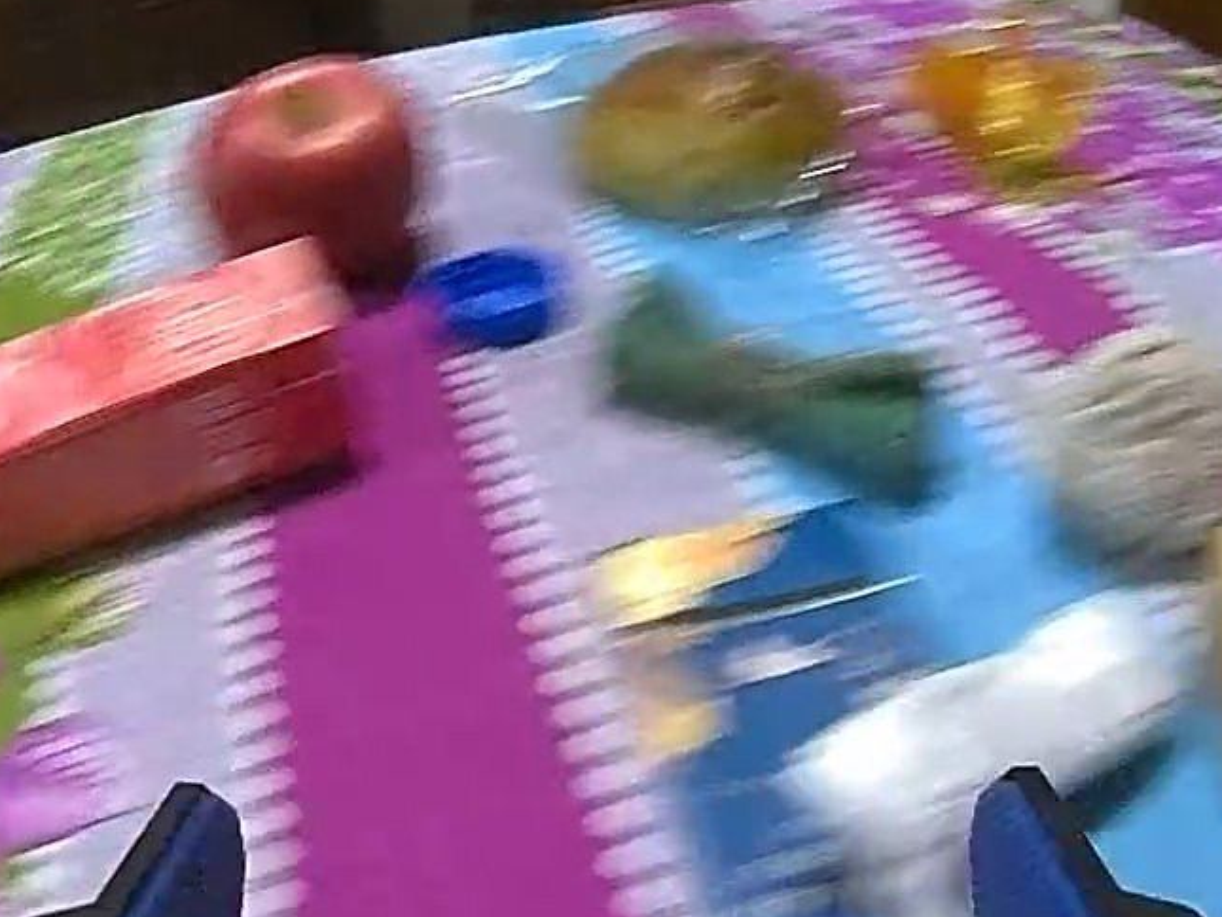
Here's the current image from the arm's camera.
Which side of the photo, top or bottom, should a crop start from so that the green wrapper at (773, 395) disappears before the red apple?
a. bottom
b. top
Answer: a.
Which direction, left or right, would the blue cap at (493, 300) need to go to end up on the other side of the blue wrapper at (773, 698) as seen by the camera?
a. left
b. right
Answer: b.
Tallying items from right to left across the image, does the blue cap at (493, 300) get tallied before the bagged bun?
a. no
b. yes
Answer: a.
Suppose the picture is drawn on a screen starting at its top row. Which shows up first, the red apple or the blue wrapper at (773, 698)?
a. the red apple
b. the blue wrapper
Answer: a.
If the yellow packet at (1001, 101) were pushed toward the left edge of the photo, would it get horizontally farther from the red apple?
a. no
b. yes
Answer: a.
Suppose the robot picks up the yellow packet at (1001, 101), then the bagged bun. Which way does its hand move between the picks, right or left?
a. right
b. left
Answer: b.
